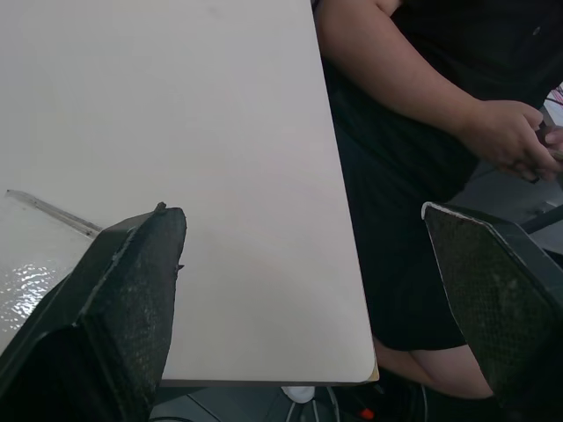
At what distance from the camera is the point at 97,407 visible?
2.25 inches

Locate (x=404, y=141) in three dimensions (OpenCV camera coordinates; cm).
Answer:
(19.0, -10.7, 54.3)

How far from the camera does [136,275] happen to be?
0.065 meters

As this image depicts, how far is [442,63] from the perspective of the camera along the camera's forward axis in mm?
525

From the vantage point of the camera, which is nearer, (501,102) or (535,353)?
(535,353)

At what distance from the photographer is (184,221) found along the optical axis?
0.336 ft

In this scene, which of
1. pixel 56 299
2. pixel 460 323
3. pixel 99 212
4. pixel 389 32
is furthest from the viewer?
pixel 389 32

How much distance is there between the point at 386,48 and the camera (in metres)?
0.481

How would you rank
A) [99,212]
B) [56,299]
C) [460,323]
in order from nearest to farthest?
[56,299] → [460,323] → [99,212]

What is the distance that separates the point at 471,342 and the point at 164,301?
0.071 metres

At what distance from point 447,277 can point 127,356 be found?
0.249ft

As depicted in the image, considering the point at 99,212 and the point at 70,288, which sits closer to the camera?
the point at 70,288

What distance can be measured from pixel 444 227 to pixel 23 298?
0.125 meters

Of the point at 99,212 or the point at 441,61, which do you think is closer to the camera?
the point at 99,212

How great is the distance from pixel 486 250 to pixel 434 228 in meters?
0.027

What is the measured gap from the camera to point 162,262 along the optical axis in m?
0.080

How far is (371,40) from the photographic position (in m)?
0.481

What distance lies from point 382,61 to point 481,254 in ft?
1.573

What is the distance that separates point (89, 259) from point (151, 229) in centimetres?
1.5

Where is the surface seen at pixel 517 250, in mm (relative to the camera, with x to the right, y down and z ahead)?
(44, 8, 64)

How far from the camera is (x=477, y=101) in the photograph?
49.1 cm

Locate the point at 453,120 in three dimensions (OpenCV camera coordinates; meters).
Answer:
(0.246, -0.129, 0.498)

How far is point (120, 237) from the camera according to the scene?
0.069m
